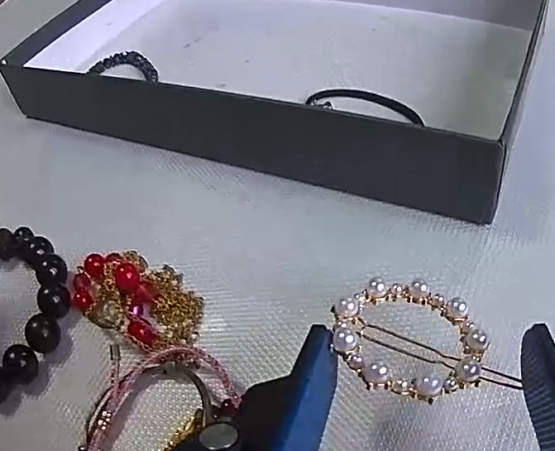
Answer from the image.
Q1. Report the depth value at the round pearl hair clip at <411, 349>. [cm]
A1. About 14.3 cm from the camera.

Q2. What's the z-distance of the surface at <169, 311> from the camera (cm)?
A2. Roughly 18.0 cm.

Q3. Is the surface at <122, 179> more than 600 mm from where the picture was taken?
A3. No.

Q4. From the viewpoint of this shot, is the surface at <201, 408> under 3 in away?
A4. No.

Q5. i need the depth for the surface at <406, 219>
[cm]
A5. I'd estimate 18.9 cm.

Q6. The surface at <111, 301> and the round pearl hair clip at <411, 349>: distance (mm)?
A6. About 111 mm, straight-line.

